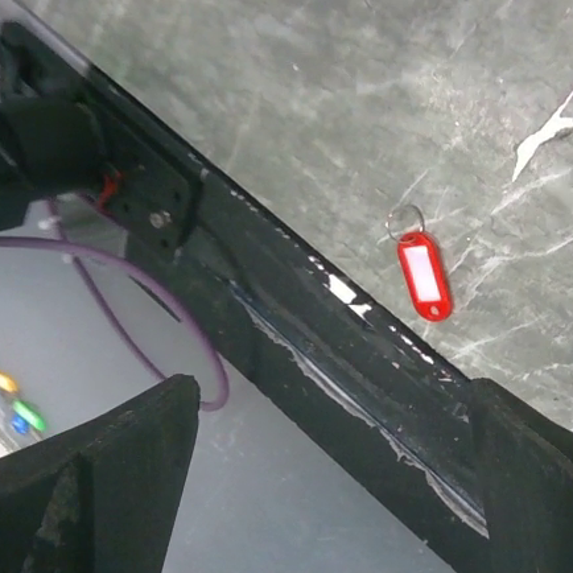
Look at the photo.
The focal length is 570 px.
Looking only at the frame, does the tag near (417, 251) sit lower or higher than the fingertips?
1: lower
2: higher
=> 2
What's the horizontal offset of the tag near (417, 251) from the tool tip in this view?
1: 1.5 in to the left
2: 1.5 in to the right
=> 2
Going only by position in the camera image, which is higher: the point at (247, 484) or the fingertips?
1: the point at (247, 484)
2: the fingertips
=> 2
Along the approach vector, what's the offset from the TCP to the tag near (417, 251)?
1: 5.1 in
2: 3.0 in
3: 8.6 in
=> 1
